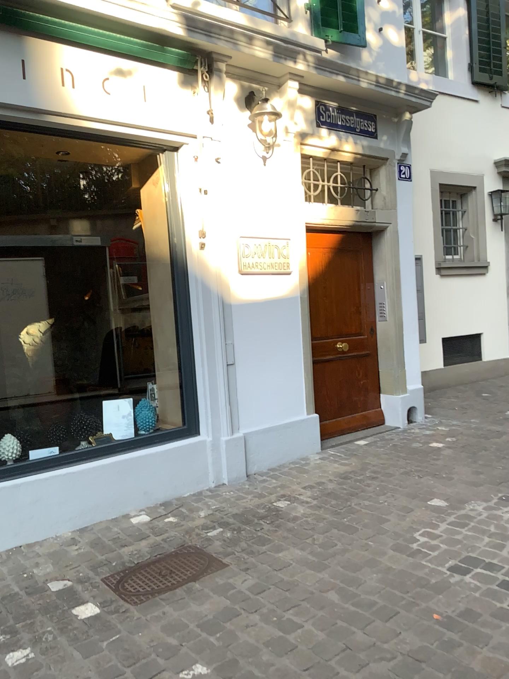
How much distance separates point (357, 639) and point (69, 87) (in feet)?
10.4

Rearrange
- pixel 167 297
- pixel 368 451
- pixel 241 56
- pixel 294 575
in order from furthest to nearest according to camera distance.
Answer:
pixel 368 451 → pixel 167 297 → pixel 241 56 → pixel 294 575

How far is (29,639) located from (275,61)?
3.73 meters

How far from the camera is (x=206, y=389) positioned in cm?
396

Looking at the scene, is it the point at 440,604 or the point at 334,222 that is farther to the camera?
the point at 334,222

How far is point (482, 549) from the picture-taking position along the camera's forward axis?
292 cm

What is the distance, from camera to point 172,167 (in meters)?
3.83

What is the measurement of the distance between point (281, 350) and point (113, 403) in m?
1.29

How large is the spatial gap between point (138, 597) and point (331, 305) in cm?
293

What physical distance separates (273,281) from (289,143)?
1065mm

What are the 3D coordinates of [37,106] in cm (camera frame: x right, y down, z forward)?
(-120, -126, 316)

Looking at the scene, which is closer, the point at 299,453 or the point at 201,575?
the point at 201,575

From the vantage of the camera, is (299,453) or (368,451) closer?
(299,453)

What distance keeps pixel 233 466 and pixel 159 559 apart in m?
1.07

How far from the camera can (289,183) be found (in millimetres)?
4352

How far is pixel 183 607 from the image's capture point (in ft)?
8.31

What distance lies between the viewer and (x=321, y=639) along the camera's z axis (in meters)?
2.22

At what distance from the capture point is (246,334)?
13.5 feet

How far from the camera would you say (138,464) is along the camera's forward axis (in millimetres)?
3553

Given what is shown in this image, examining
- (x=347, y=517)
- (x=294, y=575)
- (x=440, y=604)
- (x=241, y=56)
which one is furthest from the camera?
(x=241, y=56)

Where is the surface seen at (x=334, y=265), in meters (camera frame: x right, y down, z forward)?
(0.69, -0.57, 4.84)

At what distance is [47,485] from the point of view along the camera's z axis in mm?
3215

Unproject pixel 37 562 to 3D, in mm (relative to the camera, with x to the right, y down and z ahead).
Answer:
(-1161, 1236, 3043)
